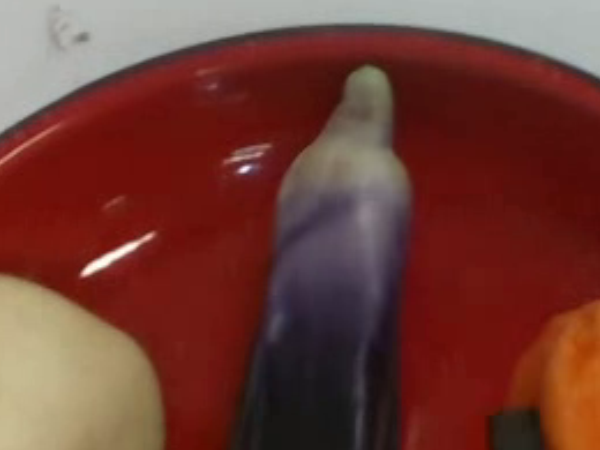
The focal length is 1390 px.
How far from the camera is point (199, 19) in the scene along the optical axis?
0.376 metres

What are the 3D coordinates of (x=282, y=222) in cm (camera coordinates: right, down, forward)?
(-0.4, -0.1, 30.5)

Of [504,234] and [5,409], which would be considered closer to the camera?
[5,409]

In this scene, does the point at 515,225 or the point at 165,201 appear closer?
the point at 515,225

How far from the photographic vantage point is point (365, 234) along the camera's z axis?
11.74 inches

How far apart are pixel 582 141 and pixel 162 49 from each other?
0.124 m

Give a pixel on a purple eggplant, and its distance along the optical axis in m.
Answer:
[326,349], 0.289 m

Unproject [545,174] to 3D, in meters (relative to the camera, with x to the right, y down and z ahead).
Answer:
(0.055, -0.012, 0.312)

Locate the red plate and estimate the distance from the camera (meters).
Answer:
[488, 176], 0.321 meters

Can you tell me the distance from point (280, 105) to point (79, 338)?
0.077 meters

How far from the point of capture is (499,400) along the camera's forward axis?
0.307 m

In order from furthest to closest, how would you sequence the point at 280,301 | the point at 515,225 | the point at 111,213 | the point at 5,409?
the point at 111,213 → the point at 515,225 → the point at 280,301 → the point at 5,409

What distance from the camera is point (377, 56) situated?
31.6cm

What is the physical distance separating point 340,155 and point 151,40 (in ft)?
0.303

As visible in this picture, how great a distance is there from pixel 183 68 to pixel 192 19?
0.054 meters

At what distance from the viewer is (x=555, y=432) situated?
16.9 cm

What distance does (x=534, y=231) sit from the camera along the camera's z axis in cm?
31.6

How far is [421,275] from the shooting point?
1.058ft

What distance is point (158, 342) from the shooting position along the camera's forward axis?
0.336 m
